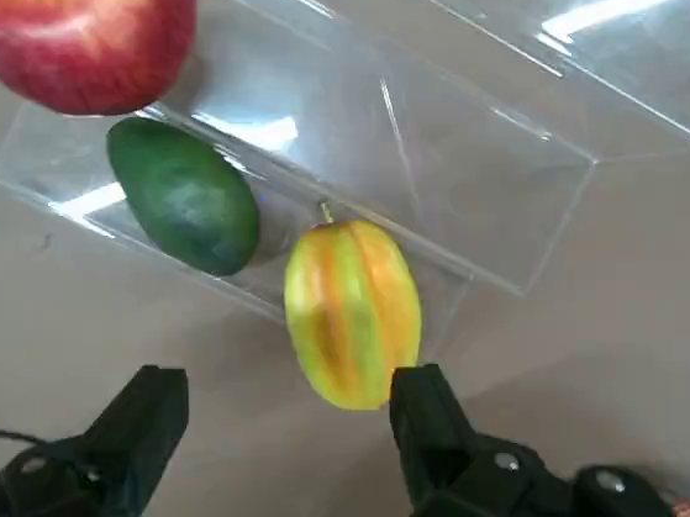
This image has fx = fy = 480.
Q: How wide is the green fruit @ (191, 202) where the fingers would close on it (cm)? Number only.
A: 5.3
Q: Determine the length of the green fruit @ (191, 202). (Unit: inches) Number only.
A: 3.8
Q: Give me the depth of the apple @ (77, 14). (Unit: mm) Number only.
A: 144
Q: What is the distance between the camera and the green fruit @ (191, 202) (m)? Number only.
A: 0.229
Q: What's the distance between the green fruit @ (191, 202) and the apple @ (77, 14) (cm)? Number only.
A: 10.1
